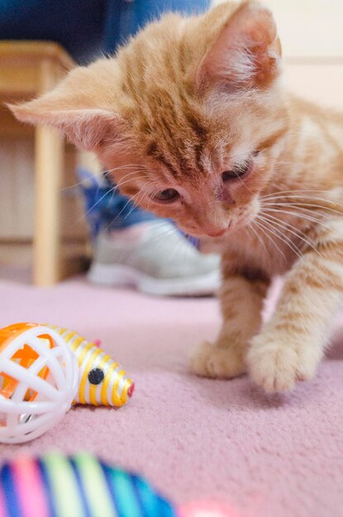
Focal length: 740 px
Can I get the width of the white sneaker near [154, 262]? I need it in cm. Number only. 11.1
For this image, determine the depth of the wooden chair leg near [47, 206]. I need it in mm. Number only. 1181
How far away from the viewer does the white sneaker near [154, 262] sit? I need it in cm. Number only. 113.3
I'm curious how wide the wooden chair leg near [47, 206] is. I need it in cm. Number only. 3.7
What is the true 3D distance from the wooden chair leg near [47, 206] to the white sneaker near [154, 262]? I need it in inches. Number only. 7.8
